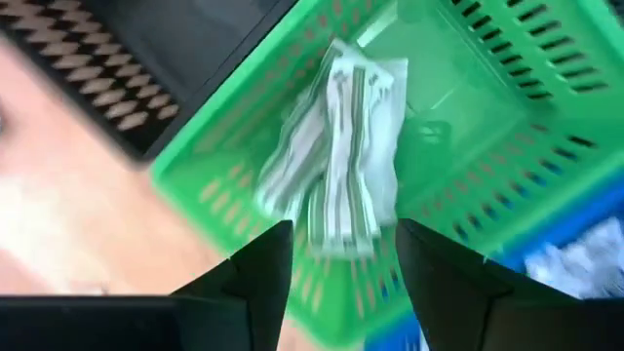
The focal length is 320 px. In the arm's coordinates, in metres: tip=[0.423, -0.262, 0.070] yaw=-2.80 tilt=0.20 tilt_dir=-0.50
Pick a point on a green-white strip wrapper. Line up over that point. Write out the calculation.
Green-white strip wrapper: pixel (340, 167)
Spot straight below the gripper: (347, 201)
Error right in the picture ≈ -0.003 m
Error up in the picture ≈ 0.016 m
Picture right, in the arm's axes = (cos(yaw), sin(yaw)) = (cos(-2.80), sin(-2.80)) = (-0.942, -0.335)
Picture up, in the arm's axes = (-sin(yaw), cos(yaw)) = (0.335, -0.942)
Move = error right · picture right + error up · picture up = -0.003 · (-0.942, -0.335) + 0.016 · (0.335, -0.942) = (0.008, -0.014) m
New position = tip + move = (0.423, -0.262) + (0.008, -0.014) = (0.431, -0.276) m
Distance to move = √(0.008² + (-0.014)²) = 0.016 m
Lined up before the move (within 0.02 m)? 0.016 < 0.02, so yes
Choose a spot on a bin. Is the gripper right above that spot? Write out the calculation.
Bin: pixel (468, 116)
Spot straight below the gripper: (347, 201)
Error right in the picture ≈ 0.058 m
Error up in the picture ≈ 0.038 m
Picture right, in the arm's axes = (cos(yaw), sin(yaw)) = (cos(-2.80), sin(-2.80)) = (-0.942, -0.335)
Picture up, in the arm's axes = (-sin(yaw), cos(yaw)) = (0.335, -0.942)
Move = error right · picture right + error up · picture up = 0.058 · (-0.942, -0.335) + 0.038 · (0.335, -0.942) = (-0.042, -0.055) m
New position = tip + move = (0.423, -0.262) + (-0.042, -0.055) = (0.381, -0.317) m
Distance to move = √((-0.042)² + (-0.055)²) = 0.069 m
Lined up (within 0.02 m)? 0.069 ≥ 0.02, so no
